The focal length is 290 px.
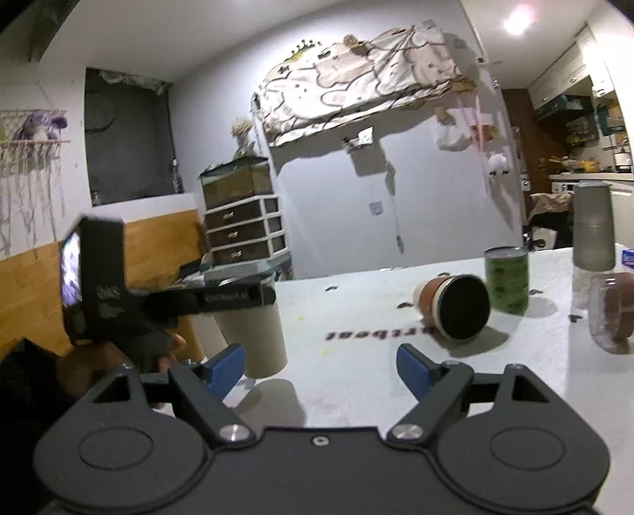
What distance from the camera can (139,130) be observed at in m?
1.287

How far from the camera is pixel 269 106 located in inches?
49.34

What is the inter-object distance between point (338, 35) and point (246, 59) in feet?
1.708

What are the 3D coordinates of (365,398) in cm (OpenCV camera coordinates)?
(4.2, 12.2, 27.5)

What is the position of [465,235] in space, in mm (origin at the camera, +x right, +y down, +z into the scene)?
(614, -172, 1168)

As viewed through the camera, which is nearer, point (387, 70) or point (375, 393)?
point (375, 393)

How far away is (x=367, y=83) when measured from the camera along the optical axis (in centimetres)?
108.3

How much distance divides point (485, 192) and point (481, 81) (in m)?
0.505

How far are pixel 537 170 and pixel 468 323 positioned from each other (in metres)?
3.232

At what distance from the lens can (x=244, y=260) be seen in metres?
1.322

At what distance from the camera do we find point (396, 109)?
1107mm

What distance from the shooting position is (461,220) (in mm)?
1157

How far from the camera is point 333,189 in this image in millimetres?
1318

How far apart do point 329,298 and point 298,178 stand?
91.8 centimetres

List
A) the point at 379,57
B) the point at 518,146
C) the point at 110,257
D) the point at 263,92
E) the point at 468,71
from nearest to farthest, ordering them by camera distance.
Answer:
the point at 110,257, the point at 468,71, the point at 379,57, the point at 263,92, the point at 518,146

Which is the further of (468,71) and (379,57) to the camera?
(379,57)

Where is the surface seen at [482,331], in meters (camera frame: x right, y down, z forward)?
(0.205, 0.072, 0.338)

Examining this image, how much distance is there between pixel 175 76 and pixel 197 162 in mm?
630

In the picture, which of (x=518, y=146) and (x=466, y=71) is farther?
(x=518, y=146)

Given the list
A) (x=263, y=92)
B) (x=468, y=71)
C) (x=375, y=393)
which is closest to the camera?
(x=375, y=393)

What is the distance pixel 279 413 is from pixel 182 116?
1.831 metres

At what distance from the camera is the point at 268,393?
1.036ft

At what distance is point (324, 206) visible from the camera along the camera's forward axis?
135.8 cm
